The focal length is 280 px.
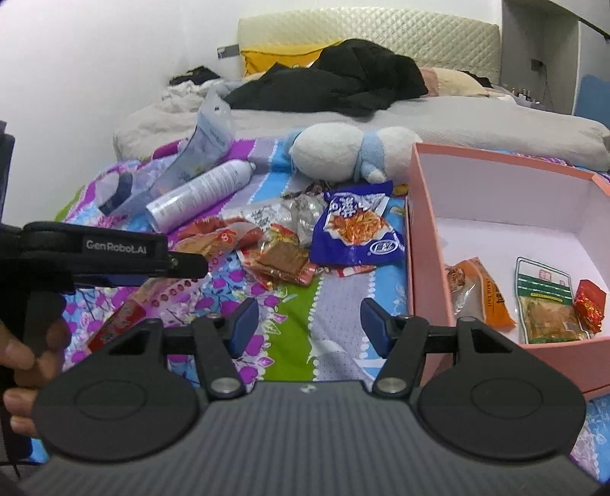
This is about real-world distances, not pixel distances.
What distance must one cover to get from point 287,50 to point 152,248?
1817mm

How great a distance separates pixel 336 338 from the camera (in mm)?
262

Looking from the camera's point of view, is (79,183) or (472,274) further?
(79,183)

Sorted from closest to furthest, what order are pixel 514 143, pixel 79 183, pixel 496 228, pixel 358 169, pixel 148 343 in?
pixel 148 343 → pixel 496 228 → pixel 358 169 → pixel 514 143 → pixel 79 183

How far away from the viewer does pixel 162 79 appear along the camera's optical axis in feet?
4.905

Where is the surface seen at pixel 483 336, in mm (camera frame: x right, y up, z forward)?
(55, -32, 74)

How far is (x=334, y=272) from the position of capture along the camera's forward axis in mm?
338

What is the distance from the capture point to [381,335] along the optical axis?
0.097 metres

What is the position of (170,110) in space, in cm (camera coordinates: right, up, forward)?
(-47.6, 42.5, 81.9)

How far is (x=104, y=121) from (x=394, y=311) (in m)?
1.552

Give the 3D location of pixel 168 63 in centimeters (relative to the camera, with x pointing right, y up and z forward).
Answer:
(-97.5, 117.7, 151.3)

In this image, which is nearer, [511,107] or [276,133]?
[276,133]

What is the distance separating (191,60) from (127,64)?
0.710 meters

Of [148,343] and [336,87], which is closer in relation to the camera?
[148,343]

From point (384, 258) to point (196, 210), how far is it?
31.5 centimetres

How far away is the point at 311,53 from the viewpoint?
4.882 feet

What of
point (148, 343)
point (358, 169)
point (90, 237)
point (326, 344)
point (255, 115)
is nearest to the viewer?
point (148, 343)

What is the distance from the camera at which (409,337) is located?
0.257 ft

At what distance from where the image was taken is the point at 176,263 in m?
0.159

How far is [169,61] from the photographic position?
5.013 ft

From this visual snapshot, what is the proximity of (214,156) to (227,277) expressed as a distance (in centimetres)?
26.3

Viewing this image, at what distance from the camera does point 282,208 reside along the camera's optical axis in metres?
0.432

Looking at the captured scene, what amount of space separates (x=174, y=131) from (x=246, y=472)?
33.94 inches
